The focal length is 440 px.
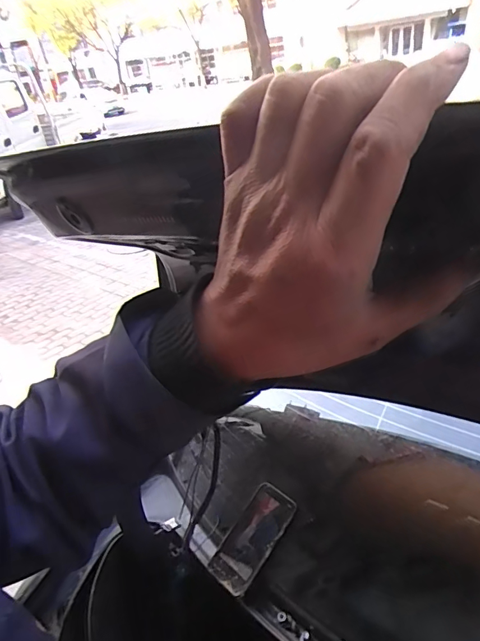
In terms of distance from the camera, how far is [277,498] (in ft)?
2.402

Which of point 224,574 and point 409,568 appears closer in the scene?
point 409,568

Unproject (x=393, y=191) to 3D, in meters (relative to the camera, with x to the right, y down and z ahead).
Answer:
(0.060, -0.050, 0.173)

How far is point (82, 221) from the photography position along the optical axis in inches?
15.01

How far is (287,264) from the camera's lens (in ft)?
0.635

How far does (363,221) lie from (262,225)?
0.152 ft

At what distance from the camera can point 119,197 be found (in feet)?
1.085

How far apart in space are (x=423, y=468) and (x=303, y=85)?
2.215 ft

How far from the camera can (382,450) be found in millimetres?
742

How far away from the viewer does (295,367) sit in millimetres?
240

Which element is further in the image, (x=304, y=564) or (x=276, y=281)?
(x=304, y=564)

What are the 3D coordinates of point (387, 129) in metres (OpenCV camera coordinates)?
(0.053, -0.069, 0.160)

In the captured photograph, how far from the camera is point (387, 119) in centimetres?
16.0

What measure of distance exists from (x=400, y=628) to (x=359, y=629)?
0.176 ft

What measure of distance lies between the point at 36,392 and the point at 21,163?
18.3 centimetres

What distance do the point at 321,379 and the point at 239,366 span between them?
0.517 m

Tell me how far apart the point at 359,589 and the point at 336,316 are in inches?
22.61

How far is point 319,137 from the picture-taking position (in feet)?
0.579

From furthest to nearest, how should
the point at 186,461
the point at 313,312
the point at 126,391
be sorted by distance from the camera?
1. the point at 186,461
2. the point at 126,391
3. the point at 313,312

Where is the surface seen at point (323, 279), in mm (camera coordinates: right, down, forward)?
(35, -17, 186)

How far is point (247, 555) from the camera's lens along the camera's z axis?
0.696m

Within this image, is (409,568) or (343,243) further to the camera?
(409,568)

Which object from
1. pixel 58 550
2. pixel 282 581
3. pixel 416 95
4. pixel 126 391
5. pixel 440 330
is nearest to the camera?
pixel 416 95
